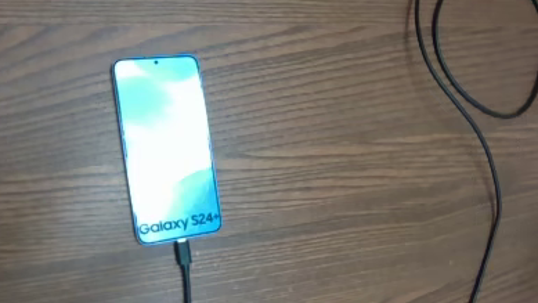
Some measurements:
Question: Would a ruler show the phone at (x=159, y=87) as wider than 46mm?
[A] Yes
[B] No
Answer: A

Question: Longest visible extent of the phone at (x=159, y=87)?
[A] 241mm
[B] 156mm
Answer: B

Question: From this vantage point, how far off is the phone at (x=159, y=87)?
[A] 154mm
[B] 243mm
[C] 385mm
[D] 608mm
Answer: C

